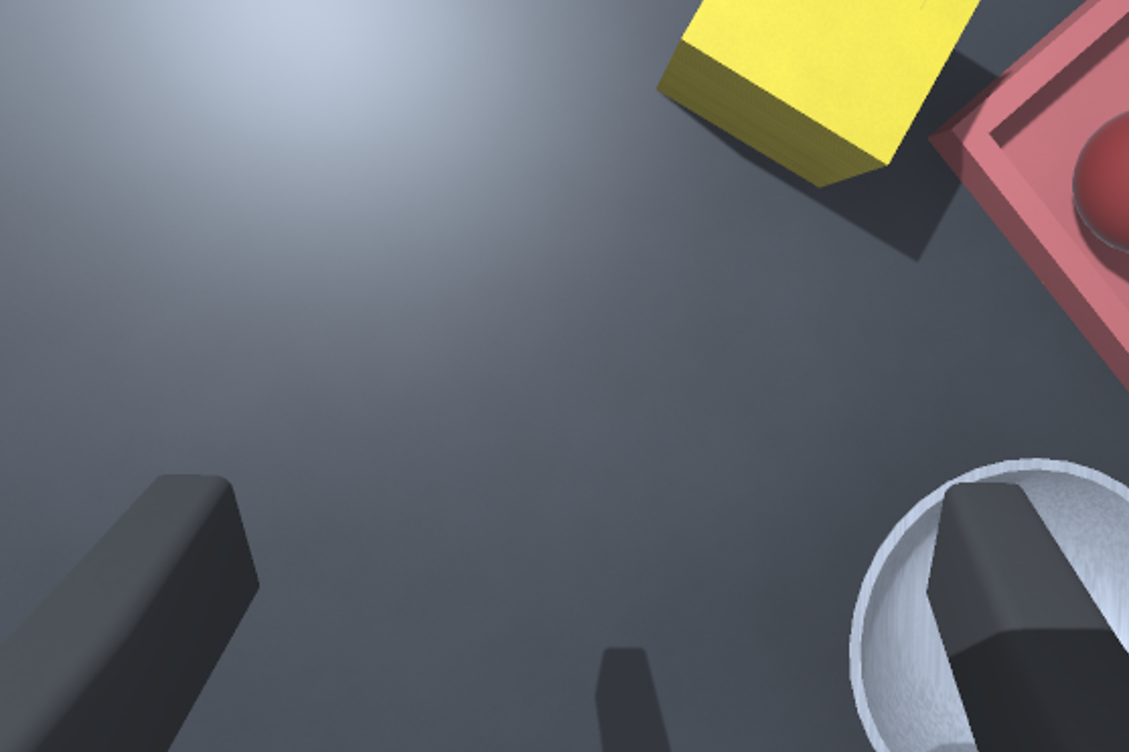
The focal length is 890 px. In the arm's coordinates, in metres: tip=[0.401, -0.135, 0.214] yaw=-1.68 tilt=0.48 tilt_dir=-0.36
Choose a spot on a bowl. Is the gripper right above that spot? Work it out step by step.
Bowl: pixel (913, 655)
Where the gripper would land: (574, 382)
Gap right in the image ≈ 0.100 m
Gap up in the image ≈ -0.082 m
Image right, in the arm's axes = (cos(yaw), sin(yaw)) = (cos(-1.68), sin(-1.68)) = (-0.109, -0.994)
Image up, in the arm's axes = (-sin(yaw), cos(yaw)) = (0.994, -0.109)
Move = gap right × image right + gap up × image up = 0.100 × (-0.109, -0.994) + (-0.082) × (0.994, -0.109) = (-0.092, -0.090) m
Goal = tip + move = (0.401, -0.135) + (-0.092, -0.090) = (0.309, -0.225) m
Distance to move = √((-0.092)² + (-0.090)²) = 0.129 m
Lined up (within 0.02 m)? 0.129 ≥ 0.02, so no
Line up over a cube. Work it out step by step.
Cube: pixel (828, 19)
Where the gripper would land: (574, 382)
Gap right in the image ≈ 0.057 m
Gap up in the image ≈ 0.091 m
Image right, in the arm's axes = (cos(yaw), sin(yaw)) = (cos(-1.68), sin(-1.68)) = (-0.109, -0.994)
Image up, in the arm's axes = (-sin(yaw), cos(yaw)) = (0.994, -0.109)
Move = gap right × image right + gap up × image up = 0.057 × (-0.109, -0.994) + 0.091 × (0.994, -0.109) = (0.084, -0.067) m
Goal = tip + move = (0.401, -0.135) + (0.084, -0.067) = (0.485, -0.202) m
Distance to move = √(0.084² + (-0.067)²) = 0.107 m
Lined up before the move (within 0.02 m)? 0.107 ≥ 0.02, so no
